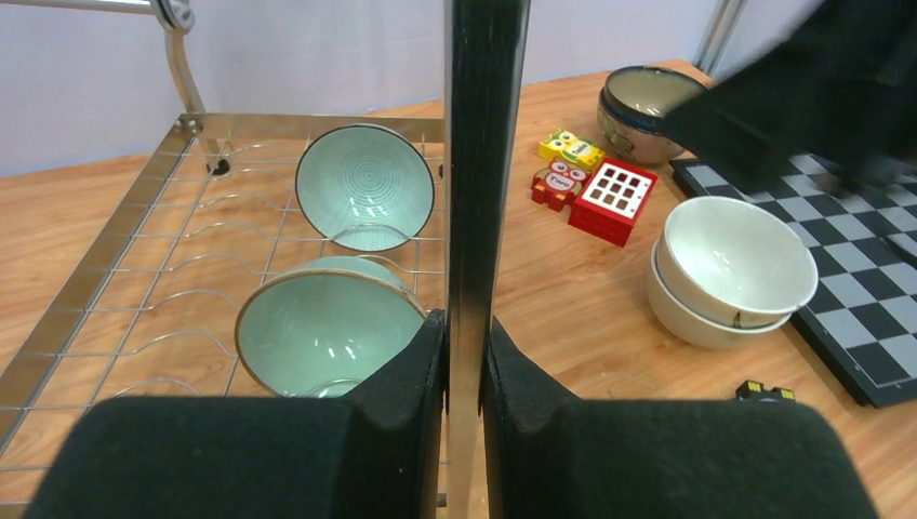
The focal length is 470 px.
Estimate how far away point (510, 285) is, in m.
0.44
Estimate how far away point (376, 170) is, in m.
0.39
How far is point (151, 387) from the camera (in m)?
0.35
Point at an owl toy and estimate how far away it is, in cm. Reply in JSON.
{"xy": [558, 181], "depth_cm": 51.9}
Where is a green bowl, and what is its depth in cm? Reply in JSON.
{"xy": [364, 181], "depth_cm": 39.7}
